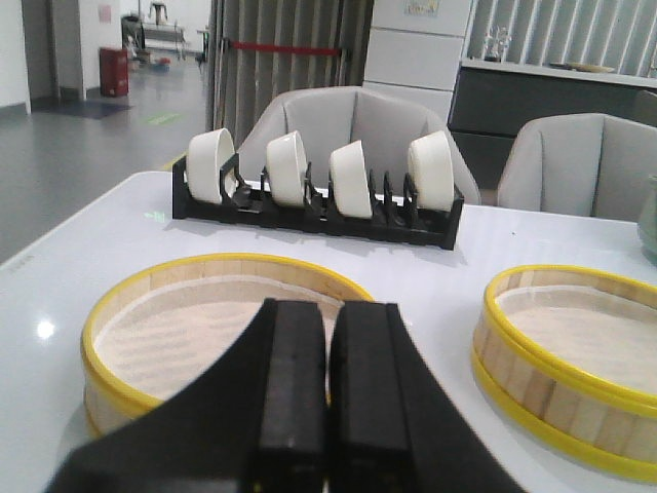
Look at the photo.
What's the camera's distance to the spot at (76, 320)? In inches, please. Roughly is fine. I'd estimate 19 in.
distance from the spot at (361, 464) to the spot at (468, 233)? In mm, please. 750 mm or so.
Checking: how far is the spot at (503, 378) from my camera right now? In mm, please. Its depth is about 408 mm.
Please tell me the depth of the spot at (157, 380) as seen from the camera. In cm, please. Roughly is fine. Roughly 37 cm from the viewpoint.
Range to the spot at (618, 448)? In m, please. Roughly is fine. I'd say 0.35 m.
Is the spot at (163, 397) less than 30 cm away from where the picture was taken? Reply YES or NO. NO
